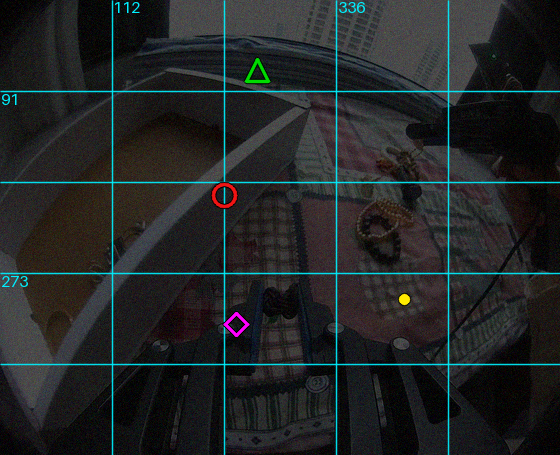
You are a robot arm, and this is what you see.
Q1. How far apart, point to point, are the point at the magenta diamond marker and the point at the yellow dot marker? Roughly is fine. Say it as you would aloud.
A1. Ten inches.

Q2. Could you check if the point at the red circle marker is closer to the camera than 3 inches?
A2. No.

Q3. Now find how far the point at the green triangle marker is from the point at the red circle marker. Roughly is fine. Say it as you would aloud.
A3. Twenty inches.

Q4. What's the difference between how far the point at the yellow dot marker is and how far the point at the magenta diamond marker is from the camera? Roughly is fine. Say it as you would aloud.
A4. Six inches.

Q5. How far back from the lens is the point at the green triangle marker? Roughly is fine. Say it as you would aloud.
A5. Nineteen inches.

